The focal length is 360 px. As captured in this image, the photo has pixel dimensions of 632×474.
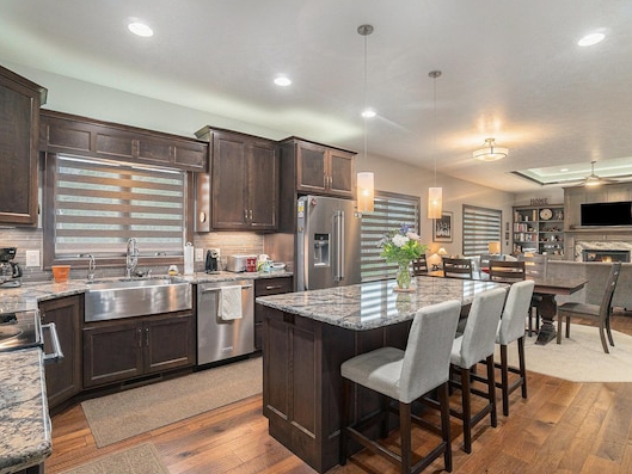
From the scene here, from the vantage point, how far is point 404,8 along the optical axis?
2.29 metres

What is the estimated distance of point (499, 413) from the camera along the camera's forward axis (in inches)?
104

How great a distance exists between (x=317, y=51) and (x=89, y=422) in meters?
3.21

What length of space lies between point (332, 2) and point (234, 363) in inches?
130

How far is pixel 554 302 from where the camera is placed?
420 cm

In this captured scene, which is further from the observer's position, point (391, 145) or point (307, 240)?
point (391, 145)

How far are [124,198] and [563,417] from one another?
4.26 metres

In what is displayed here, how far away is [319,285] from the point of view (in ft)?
14.2

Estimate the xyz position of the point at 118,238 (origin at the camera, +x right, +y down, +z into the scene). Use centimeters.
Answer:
(-194, 1, 376)

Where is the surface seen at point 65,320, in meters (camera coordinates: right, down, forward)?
(-1.83, 0.61, 2.83)

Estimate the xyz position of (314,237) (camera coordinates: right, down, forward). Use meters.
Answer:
(0.00, 0.00, 4.31)

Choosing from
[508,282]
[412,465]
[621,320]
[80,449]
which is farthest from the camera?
[621,320]

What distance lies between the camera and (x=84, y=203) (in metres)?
3.58

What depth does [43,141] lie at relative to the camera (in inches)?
125

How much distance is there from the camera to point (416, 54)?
285cm

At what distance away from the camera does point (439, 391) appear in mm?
1990

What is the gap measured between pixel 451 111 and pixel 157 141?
320 centimetres

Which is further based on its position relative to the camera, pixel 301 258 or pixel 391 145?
pixel 391 145

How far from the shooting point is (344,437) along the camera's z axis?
2099 mm

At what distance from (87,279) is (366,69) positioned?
3146 millimetres

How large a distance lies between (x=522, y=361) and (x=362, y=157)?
4151 millimetres

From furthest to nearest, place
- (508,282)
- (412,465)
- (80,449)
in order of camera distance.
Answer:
(508,282)
(80,449)
(412,465)

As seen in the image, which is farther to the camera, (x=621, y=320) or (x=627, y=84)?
(x=621, y=320)
